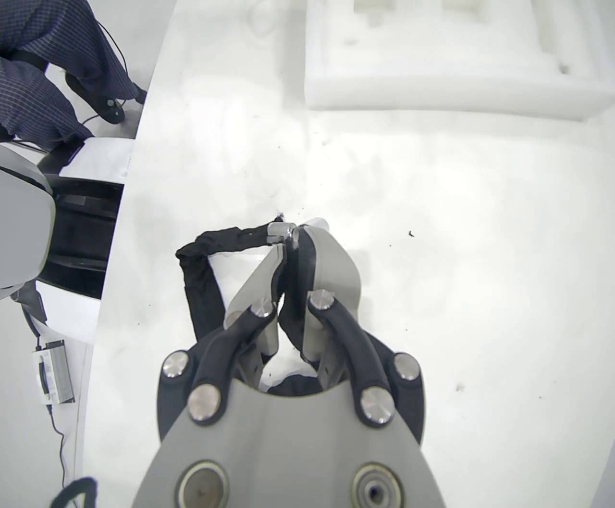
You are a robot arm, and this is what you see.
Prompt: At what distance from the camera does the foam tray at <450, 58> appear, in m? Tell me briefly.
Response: In camera coordinates, the foam tray at <450, 58> has a depth of 0.188 m.

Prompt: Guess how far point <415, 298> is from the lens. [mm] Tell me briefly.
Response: The z-distance from the camera to point <415, 298> is 220 mm.

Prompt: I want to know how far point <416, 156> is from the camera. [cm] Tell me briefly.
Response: The estimated depth of point <416, 156> from the camera is 22.8 cm.

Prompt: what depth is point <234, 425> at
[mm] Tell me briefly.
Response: The range from the camera to point <234, 425> is 54 mm.

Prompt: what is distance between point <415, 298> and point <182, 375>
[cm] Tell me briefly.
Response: The estimated distance from point <182, 375> to point <415, 298> is 21.5 cm.

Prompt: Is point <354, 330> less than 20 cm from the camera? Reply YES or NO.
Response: YES

